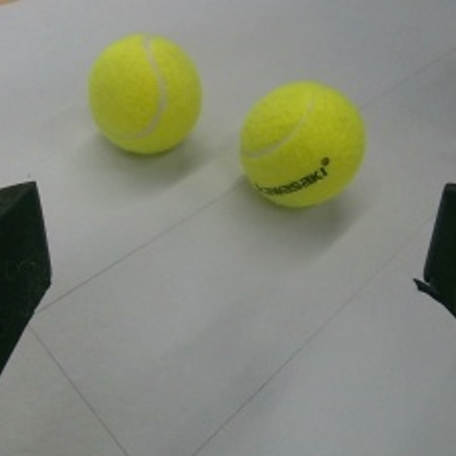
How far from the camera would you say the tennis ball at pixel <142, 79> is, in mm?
227mm
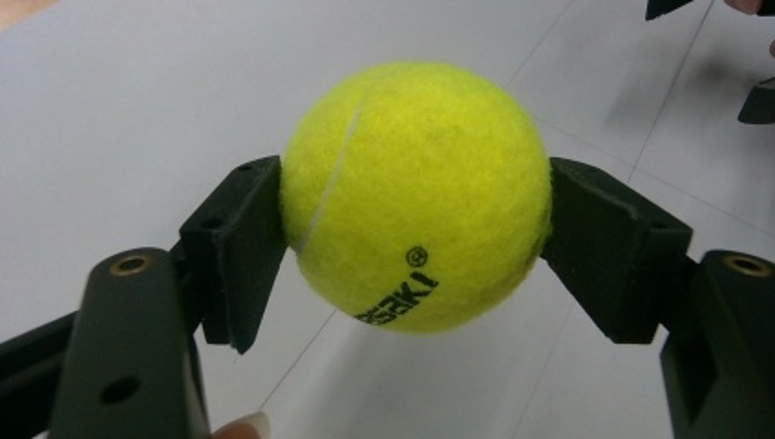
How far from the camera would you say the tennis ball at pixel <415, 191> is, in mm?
81mm
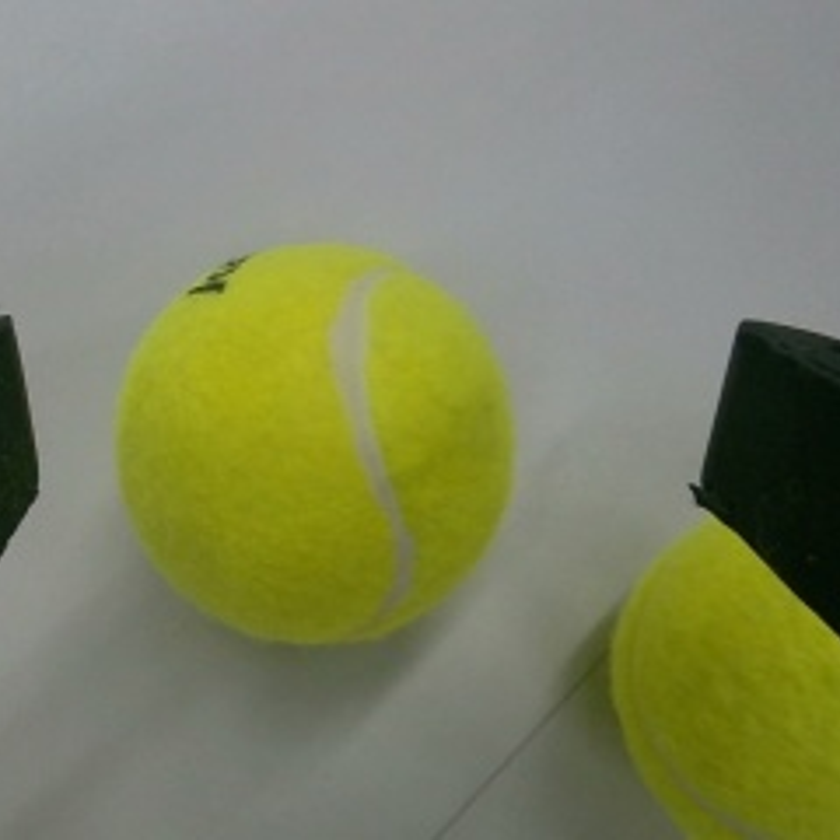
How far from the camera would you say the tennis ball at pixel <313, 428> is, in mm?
98mm
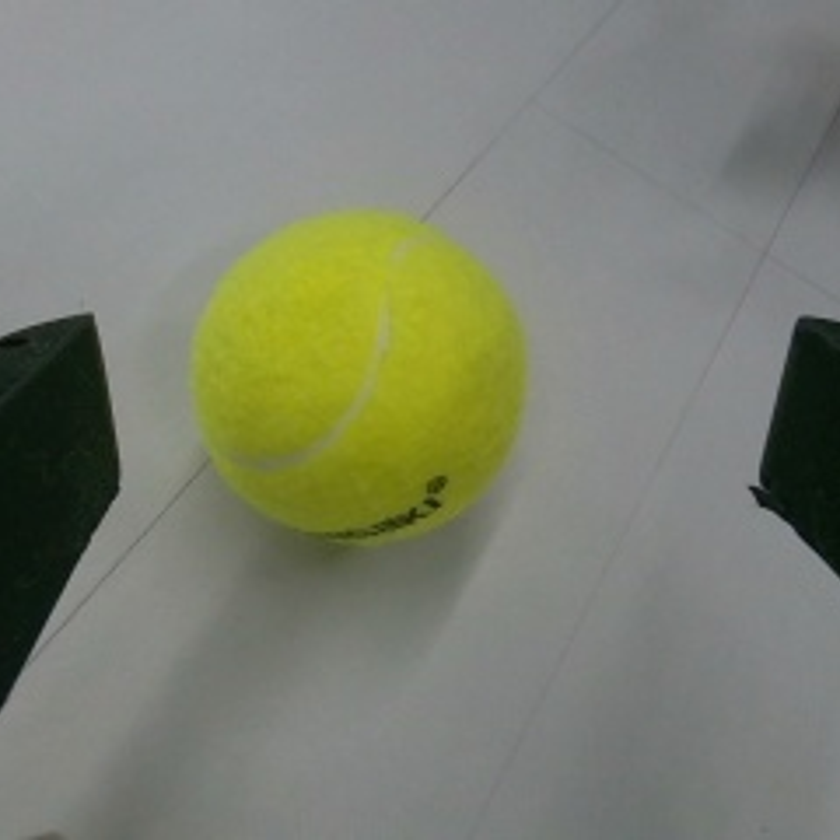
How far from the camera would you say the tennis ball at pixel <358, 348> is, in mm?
125mm
